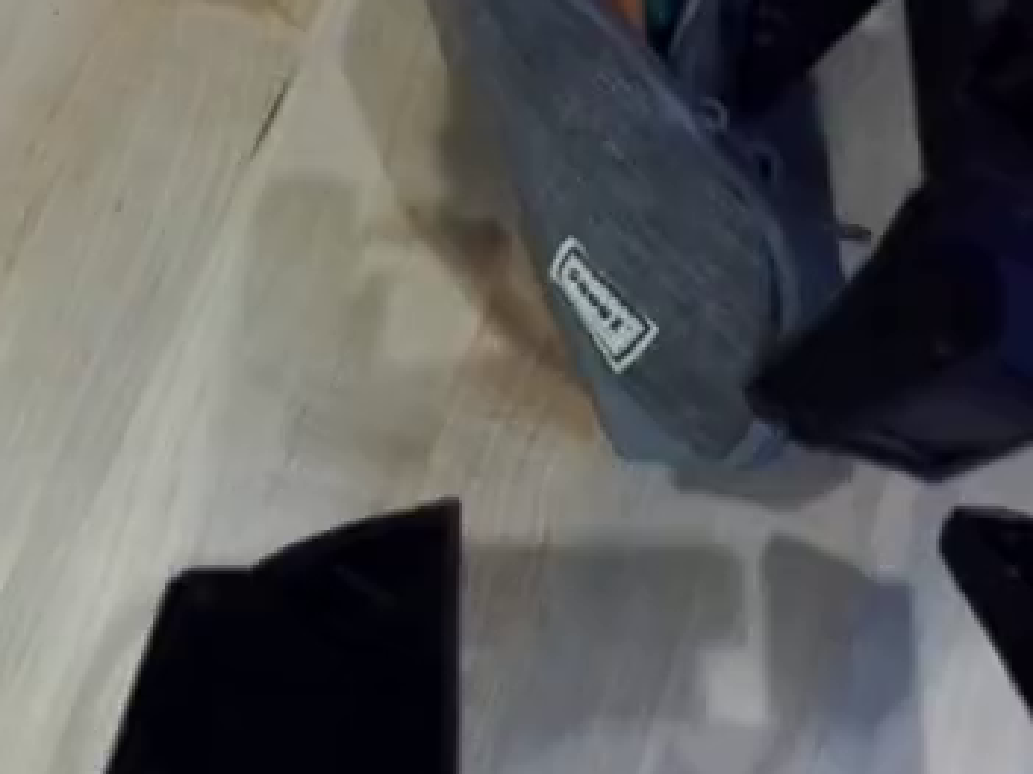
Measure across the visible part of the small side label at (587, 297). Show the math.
Actual size ≈ 3.8 cm
Edge pixels: (553, 260), (641, 355)
Apparent size = √((641 − 553)² + (355 − 260)²) = 129 px
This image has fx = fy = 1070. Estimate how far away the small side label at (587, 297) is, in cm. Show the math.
Depth = focal length × actual size ÷ apparent size = 1070 × 3.8 ÷ 129 = 31.5 cm
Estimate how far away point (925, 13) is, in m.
0.197
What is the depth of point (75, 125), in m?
0.357
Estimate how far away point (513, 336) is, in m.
0.344
